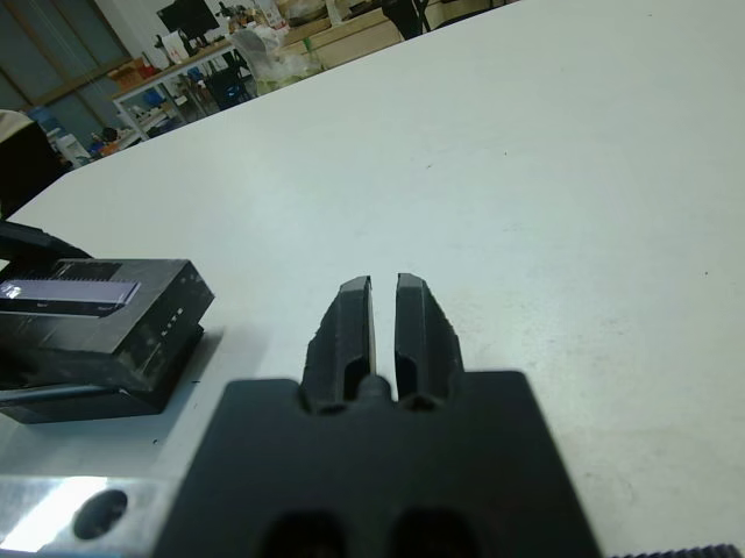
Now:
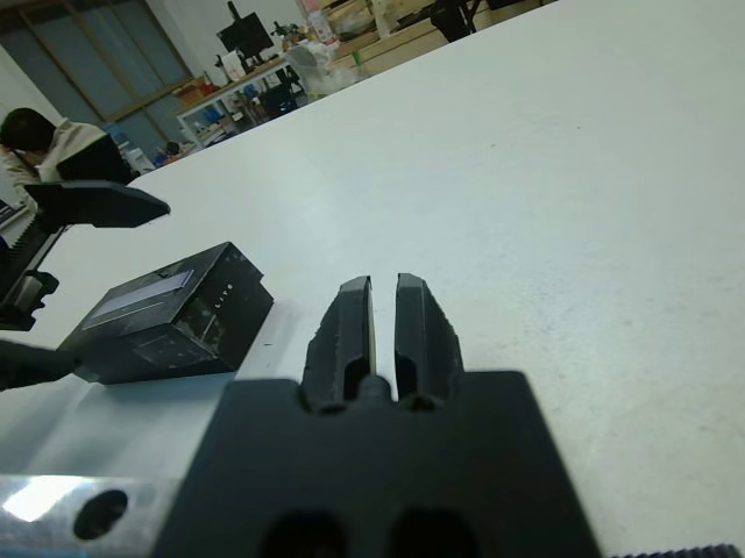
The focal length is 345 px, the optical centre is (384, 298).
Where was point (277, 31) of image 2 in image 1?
[223, 13]
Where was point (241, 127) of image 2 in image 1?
[185, 112]
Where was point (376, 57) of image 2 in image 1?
[328, 45]
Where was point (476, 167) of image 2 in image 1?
[412, 189]
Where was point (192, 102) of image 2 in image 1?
[130, 86]
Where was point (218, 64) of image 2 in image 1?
[158, 45]
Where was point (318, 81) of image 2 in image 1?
[267, 68]
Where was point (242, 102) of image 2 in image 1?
[186, 86]
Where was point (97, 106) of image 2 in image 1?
[23, 88]
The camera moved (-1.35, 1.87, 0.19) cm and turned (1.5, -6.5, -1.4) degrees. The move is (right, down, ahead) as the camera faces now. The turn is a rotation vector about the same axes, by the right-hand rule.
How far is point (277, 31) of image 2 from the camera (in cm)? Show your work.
Same point in image 1: (223, 13)
Lens distortion: small
With the camera's turn undone = (223, 13) rotated by (-1.5, 6.5, 1.4) degrees = (277, 36)
Shift in y = 36 - 31 = 5 px, too small to triangulate
Depth by eye ≈ 331.3 cm
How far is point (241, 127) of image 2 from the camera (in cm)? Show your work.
Same point in image 1: (185, 112)
Lens distortion: small
With the camera's turn undone = (185, 112) rotated by (-1.5, 6.5, 1.4) degrees = (240, 129)
Shift in y = 129 - 127 = 2 px, too small to triangulate
Depth by eye ≈ 398.6 cm
